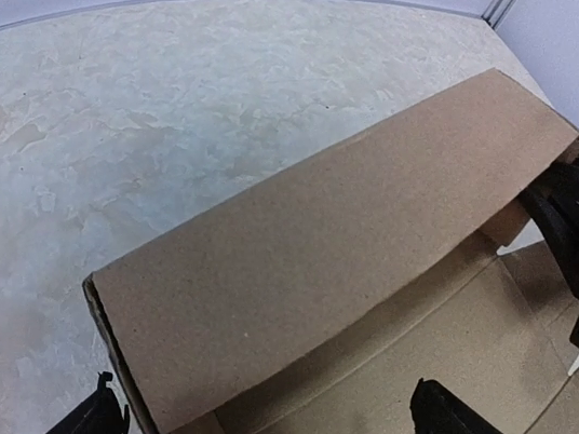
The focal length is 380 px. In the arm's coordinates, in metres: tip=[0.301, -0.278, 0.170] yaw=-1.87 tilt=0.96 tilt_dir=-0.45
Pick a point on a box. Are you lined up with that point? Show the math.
Box: pixel (259, 328)
Going straight down, the gripper lands at: (217, 406)
Error right in the picture ≈ -0.005 m (measured in the arm's xy plane; from this camera angle, the point appears right of the landing spot)
Error up in the picture ≈ 0.018 m
Picture right, in the arm's axes = (cos(yaw), sin(yaw)) = (cos(-1.87), sin(-1.87)) = (-0.295, -0.956)
Picture up, in the arm's axes = (-sin(yaw), cos(yaw)) = (0.956, -0.295)
Move = error right × picture right + error up × picture up = -0.005 × (-0.295, -0.956) + 0.018 × (0.956, -0.295) = (0.019, -0.001) m
New position = tip + move = (0.301, -0.278) + (0.019, -0.001) = (0.320, -0.279) m
Length of the move = √(0.019² + (-0.001)²) = 0.019 m
Lined up (within 0.02 m)? 0.019 < 0.02, so yes
